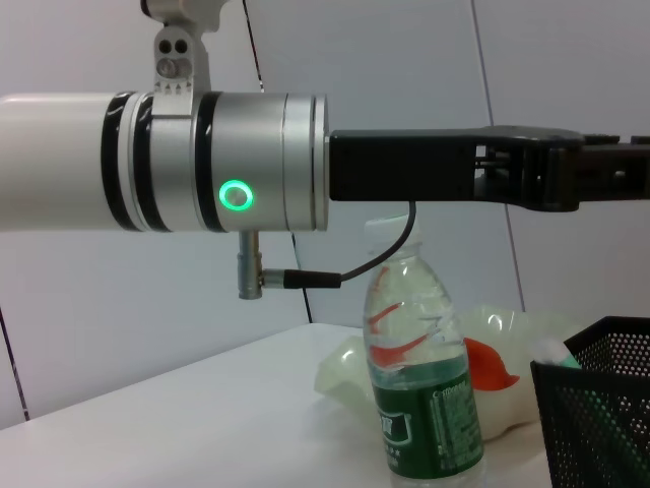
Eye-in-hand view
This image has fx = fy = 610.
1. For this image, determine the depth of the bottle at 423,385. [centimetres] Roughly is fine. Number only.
35
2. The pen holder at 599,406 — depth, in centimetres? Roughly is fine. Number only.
25
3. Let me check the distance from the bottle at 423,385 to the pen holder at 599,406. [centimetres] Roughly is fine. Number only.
11
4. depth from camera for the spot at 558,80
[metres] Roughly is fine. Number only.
0.53
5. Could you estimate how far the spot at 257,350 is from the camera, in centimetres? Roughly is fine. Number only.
85
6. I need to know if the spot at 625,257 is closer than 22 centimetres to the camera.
No.
